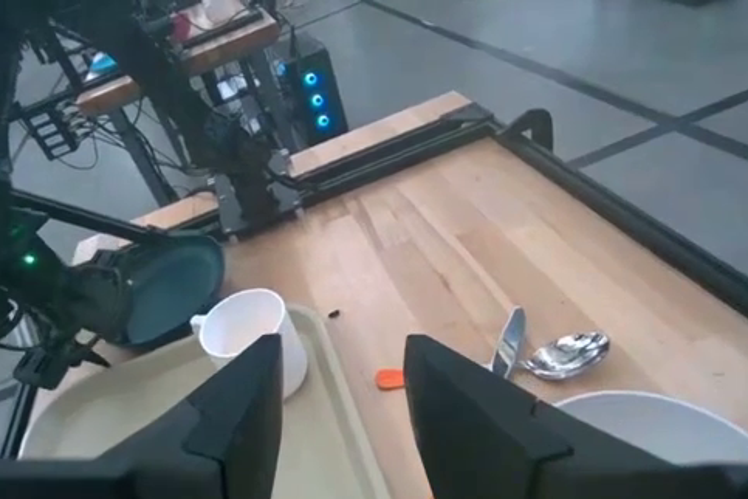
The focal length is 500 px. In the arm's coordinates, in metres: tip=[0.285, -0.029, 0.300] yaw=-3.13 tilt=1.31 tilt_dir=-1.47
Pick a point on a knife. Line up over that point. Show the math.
Knife: at (511, 338)
Where the gripper would land: below the picture
Error right in the picture: about 0.097 m
Error up in the picture: about 0.262 m
Picture right, in the arm's axes = (cos(yaw), sin(yaw)) = (cos(-3.13), sin(-3.13)) = (-1.000, -0.012)
Picture up, in the arm's axes = (-sin(yaw), cos(yaw)) = (0.012, -1.000)
Move = error right * picture right + error up * picture up = 0.097 * (-1.000, -0.012) + 0.262 * (0.012, -1.000) = (-0.094, -0.263) m
New position = tip + move = (0.285, -0.029) + (-0.094, -0.263) = (0.191, -0.292) m
Distance to move = sqrt((-0.094)^2 + (-0.263)^2) = 0.279 m
Lined up already (within 0.02 m)? 0.279 >= 0.02, so no
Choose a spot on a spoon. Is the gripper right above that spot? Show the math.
Spoon: at (567, 357)
Where the gripper would land: below the picture
Error right in the picture: about 0.130 m
Error up in the picture: about 0.220 m
Picture right, in the arm's axes = (cos(yaw), sin(yaw)) = (cos(-3.13), sin(-3.13)) = (-1.000, -0.012)
Picture up, in the arm's axes = (-sin(yaw), cos(yaw)) = (0.012, -1.000)
Move = error right * picture right + error up * picture up = 0.130 * (-1.000, -0.012) + 0.220 * (0.012, -1.000) = (-0.127, -0.222) m
New position = tip + move = (0.285, -0.029) + (-0.127, -0.222) = (0.158, -0.251) m
Distance to move = sqrt((-0.127)^2 + (-0.222)^2) = 0.256 m
Lined up (within 0.02 m)? 0.256 >= 0.02, so no
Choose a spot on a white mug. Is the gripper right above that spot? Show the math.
White mug: at (250, 315)
Where the gripper would land: below the picture
Error right in the picture: about -0.141 m
Error up in the picture: about 0.302 m
Picture right, in the arm's axes = (cos(yaw), sin(yaw)) = (cos(-3.13), sin(-3.13)) = (-1.000, -0.012)
Picture up, in the arm's axes = (-sin(yaw), cos(yaw)) = (0.012, -1.000)
Move = error right * picture right + error up * picture up = -0.141 * (-1.000, -0.012) + 0.302 * (0.012, -1.000) = (0.145, -0.300) m
New position = tip + move = (0.285, -0.029) + (0.145, -0.300) = (0.430, -0.329) m
Distance to move = sqrt(0.145^2 + (-0.300)^2) = 0.333 m
Lined up (within 0.02 m)? 0.333 >= 0.02, so no
